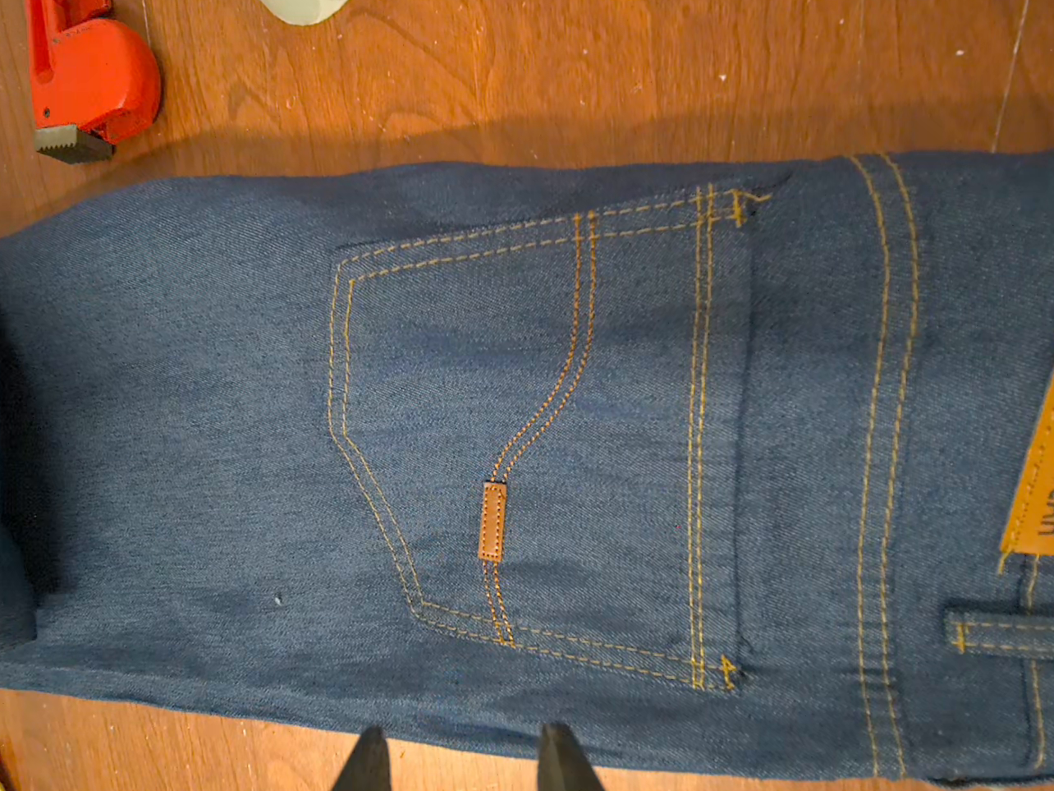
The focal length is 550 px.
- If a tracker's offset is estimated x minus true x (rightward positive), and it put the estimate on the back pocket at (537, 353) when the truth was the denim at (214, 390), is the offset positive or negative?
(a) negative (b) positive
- b
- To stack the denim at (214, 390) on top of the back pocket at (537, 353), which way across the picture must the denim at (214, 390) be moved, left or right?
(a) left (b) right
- b
